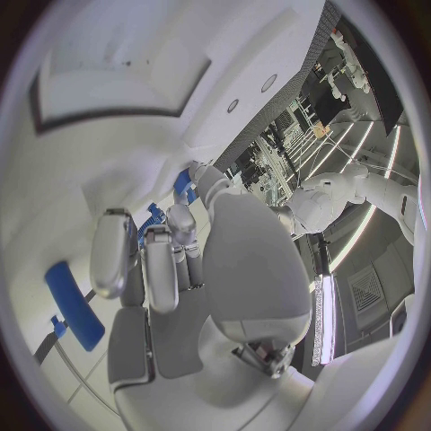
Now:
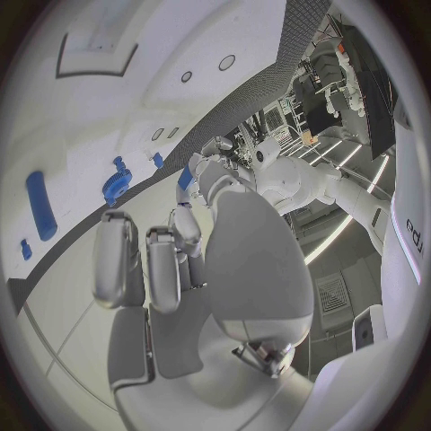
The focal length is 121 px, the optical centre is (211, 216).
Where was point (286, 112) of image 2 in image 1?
[294, 109]
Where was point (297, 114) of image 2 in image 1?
[305, 108]
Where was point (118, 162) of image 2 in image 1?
[154, 209]
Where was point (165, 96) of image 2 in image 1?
[209, 130]
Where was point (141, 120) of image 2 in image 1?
[180, 161]
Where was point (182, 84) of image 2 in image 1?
[227, 115]
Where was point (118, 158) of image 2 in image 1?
[153, 205]
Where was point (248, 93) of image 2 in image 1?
[271, 106]
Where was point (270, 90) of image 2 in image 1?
[288, 96]
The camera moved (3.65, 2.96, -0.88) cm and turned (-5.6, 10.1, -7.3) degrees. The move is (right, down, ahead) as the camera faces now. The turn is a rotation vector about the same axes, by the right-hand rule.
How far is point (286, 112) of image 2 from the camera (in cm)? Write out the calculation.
Same point in image 1: (294, 109)
Lens distortion: too large to triangulate
Depth ≈ 248.5 cm
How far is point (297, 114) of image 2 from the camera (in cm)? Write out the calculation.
Same point in image 1: (305, 108)
Lens distortion: too large to triangulate
Depth ≈ 241.4 cm
